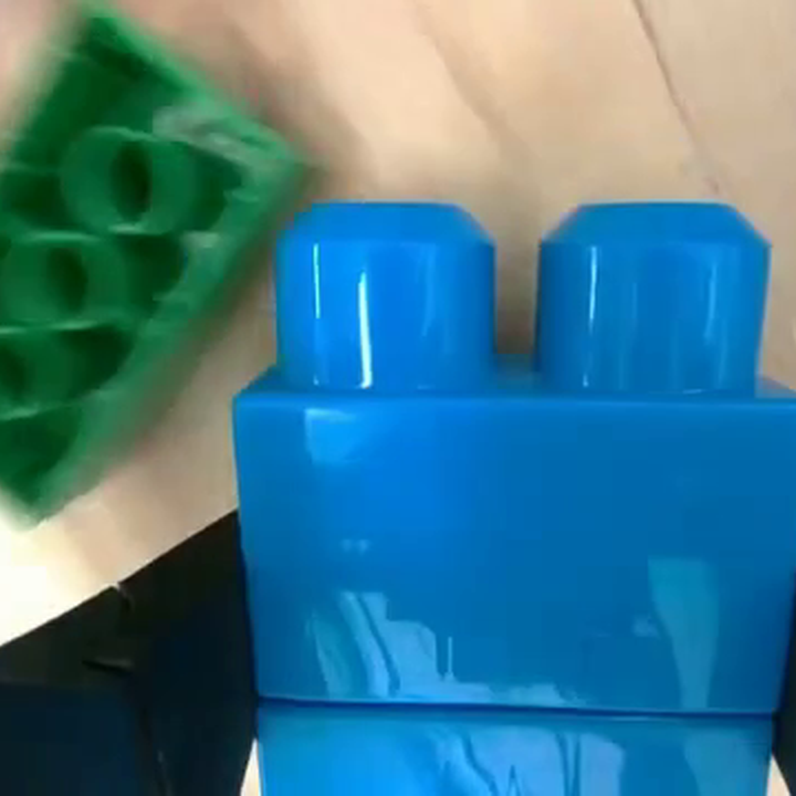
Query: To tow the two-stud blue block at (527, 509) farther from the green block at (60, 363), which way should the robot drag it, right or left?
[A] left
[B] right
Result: B
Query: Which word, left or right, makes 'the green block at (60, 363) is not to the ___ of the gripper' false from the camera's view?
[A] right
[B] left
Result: B
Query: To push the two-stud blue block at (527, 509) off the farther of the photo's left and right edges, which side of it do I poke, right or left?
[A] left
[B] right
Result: B
